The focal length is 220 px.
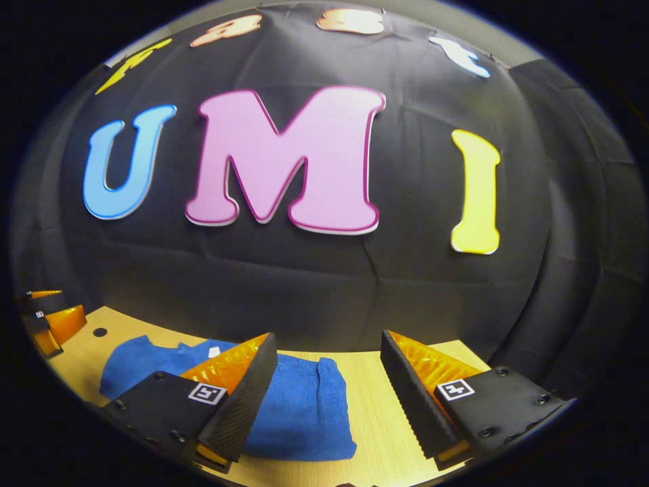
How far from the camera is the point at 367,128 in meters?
0.326

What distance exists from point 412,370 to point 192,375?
4.39 inches

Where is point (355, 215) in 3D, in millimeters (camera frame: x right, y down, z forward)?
(53, -54, 361)

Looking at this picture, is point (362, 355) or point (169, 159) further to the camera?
point (362, 355)

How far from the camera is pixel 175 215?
1.158 feet

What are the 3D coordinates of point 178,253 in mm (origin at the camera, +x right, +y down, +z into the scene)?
(-301, 21, 371)

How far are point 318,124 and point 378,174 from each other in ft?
0.480

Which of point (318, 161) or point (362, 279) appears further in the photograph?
point (362, 279)

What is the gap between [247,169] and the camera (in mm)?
339

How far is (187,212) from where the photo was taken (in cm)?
35.3

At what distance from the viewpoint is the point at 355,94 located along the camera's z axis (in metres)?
0.309

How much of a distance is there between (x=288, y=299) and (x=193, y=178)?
1.066 ft

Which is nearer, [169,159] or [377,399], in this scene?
[377,399]

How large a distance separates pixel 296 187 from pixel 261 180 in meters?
0.063

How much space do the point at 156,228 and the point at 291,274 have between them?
0.315 m

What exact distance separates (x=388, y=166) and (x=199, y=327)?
56.2 cm

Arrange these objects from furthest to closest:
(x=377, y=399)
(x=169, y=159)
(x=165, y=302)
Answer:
(x=165, y=302)
(x=169, y=159)
(x=377, y=399)

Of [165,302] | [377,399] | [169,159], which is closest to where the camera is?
[377,399]

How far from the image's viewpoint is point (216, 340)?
407 millimetres

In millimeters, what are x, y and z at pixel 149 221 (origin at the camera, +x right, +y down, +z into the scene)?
(-378, -57, 350)

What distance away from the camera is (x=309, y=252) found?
0.379 m

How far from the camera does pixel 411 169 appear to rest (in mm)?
350

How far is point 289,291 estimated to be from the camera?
0.398 m
